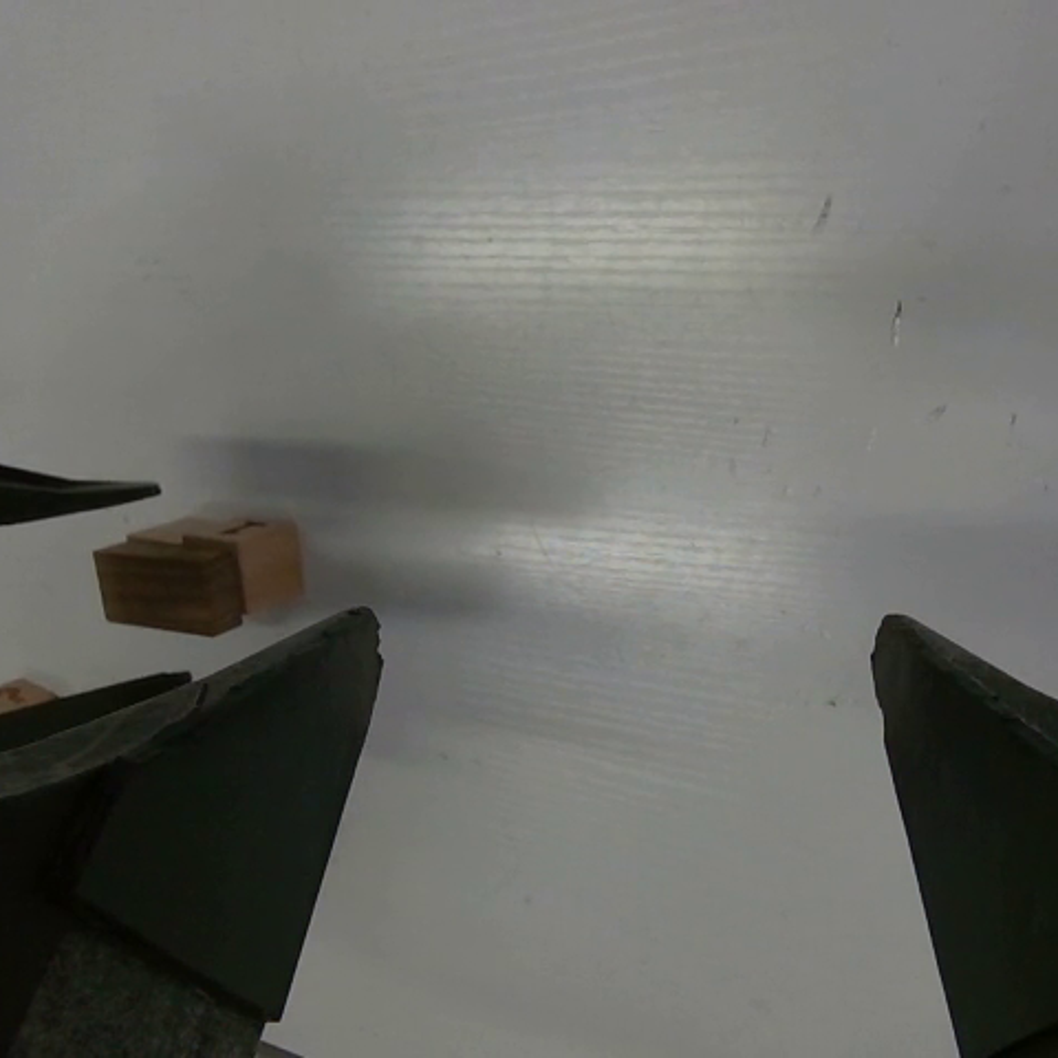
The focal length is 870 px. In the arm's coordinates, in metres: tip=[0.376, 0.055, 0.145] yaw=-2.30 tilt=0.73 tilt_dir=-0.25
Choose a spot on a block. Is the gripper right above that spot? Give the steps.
Block: pixel (155, 585)
Spot straight below the gripper: (805, 488)
Offset right in the image ≈ -0.236 m
Offset up in the image ≈ -0.046 m
Image right, in the arm's axes = (cos(yaw), sin(yaw)) = (cos(-2.30), sin(-2.30)) = (-0.666, -0.746)
Image up, in the arm's axes = (-sin(yaw), cos(yaw)) = (0.746, -0.666)
Move = offset right * image right + offset up * image up = -0.236 * (-0.666, -0.746) + (-0.046) * (0.746, -0.666) = (0.123, 0.207) m
Goal = tip + move = (0.376, 0.055) + (0.123, 0.207) = (0.499, 0.262) m
Distance to move = sqrt(0.123^2 + 0.207^2) = 0.241 m
Lined up (within 0.02 m)? 0.241 >= 0.02, so no
